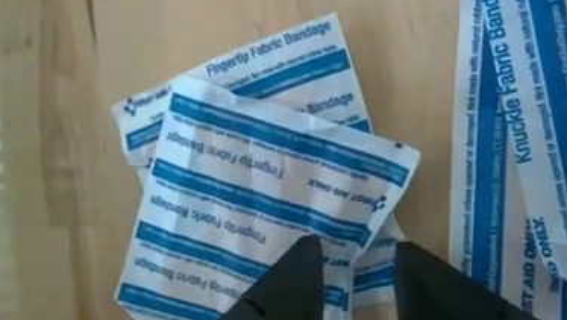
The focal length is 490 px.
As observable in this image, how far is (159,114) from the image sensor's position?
0.13 meters

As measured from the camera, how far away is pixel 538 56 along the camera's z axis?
9.1 centimetres

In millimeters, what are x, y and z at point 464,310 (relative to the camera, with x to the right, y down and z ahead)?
(27, 22, 71)

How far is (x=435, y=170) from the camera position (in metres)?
0.10

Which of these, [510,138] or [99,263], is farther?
[99,263]

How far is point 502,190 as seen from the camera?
96mm

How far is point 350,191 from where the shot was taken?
10.8cm

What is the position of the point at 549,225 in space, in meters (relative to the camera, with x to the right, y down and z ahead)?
(0.052, 0.013, 0.092)

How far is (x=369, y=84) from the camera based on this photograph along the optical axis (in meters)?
0.11

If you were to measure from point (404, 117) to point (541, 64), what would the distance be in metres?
0.03

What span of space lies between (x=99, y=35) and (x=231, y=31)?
4.0 centimetres

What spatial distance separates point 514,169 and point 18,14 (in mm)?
140

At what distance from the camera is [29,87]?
0.15 m

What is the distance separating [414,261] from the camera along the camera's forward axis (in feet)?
0.30

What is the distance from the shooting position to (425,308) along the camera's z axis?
0.270 ft

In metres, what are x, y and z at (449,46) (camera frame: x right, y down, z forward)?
(0.035, -0.024, 0.102)

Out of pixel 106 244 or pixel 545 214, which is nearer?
pixel 545 214
